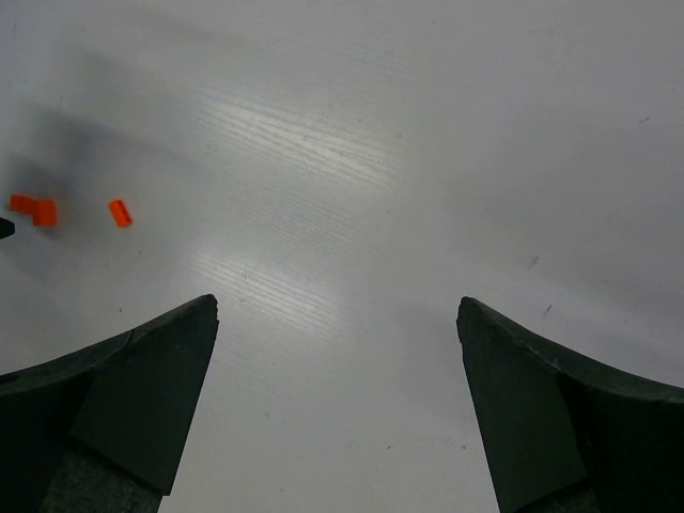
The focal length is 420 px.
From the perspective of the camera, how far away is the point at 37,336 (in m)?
0.416

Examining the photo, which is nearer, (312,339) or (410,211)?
(410,211)

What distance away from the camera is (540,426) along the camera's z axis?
0.274ft

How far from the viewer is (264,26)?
0.333m

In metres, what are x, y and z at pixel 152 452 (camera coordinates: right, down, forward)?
(-0.049, 0.049, 0.103)

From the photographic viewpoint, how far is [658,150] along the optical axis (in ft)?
0.899

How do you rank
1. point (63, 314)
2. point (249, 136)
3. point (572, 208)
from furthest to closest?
point (63, 314), point (249, 136), point (572, 208)

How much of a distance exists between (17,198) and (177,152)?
0.592 feet

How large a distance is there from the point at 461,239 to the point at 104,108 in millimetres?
334

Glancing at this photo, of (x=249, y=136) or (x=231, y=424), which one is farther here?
(x=231, y=424)

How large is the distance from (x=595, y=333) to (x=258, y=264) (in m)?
0.260

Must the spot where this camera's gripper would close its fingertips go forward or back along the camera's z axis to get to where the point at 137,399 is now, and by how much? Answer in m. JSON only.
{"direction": "back", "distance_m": 0.053}

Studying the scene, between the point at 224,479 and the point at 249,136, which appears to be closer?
the point at 249,136

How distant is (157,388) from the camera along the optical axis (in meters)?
0.106

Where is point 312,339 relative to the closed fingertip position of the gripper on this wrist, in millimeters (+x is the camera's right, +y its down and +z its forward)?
(-26, 51, 195)

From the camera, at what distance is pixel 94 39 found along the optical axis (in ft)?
1.222

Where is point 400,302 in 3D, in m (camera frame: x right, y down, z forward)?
(0.038, 0.037, 0.324)

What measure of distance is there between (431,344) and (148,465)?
24.7 cm

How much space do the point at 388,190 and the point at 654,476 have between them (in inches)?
10.82

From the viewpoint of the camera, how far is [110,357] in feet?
0.293

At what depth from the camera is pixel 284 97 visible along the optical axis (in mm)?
334

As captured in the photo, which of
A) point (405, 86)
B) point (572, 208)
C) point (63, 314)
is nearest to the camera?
point (572, 208)

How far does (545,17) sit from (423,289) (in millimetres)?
206

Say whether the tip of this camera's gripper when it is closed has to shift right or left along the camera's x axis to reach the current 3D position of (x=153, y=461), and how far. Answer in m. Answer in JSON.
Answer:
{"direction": "left", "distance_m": 0.044}

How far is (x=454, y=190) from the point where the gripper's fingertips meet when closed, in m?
0.190

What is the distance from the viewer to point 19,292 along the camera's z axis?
0.417 metres

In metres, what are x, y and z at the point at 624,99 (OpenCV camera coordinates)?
(0.182, -0.103, 0.276)
